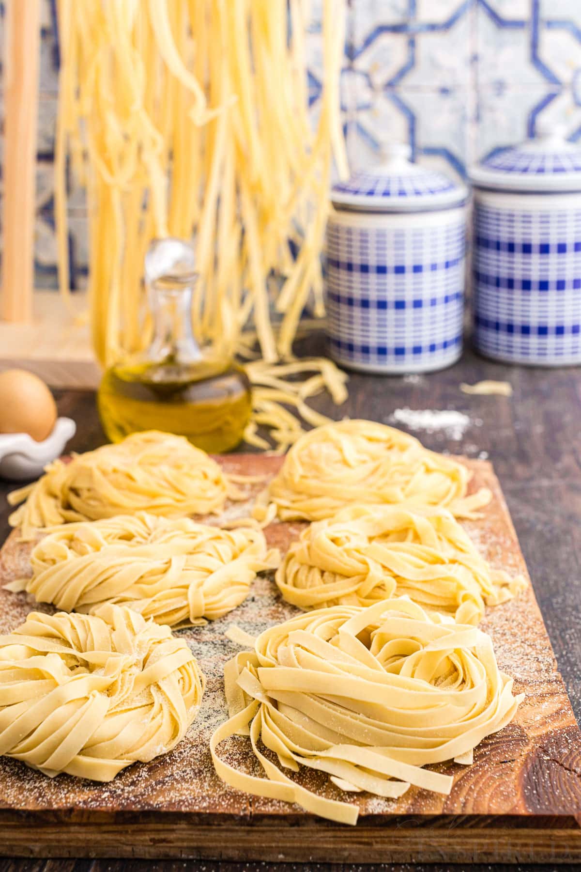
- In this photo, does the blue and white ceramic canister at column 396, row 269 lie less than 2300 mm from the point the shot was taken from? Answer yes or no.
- yes
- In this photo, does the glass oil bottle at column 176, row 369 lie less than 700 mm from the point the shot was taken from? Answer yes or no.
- no
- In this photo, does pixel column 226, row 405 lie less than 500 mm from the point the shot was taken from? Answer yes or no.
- no
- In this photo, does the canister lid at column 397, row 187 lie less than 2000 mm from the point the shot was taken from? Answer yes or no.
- yes
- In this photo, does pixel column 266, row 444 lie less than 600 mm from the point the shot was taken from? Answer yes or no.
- no
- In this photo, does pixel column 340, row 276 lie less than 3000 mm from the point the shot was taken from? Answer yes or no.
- yes
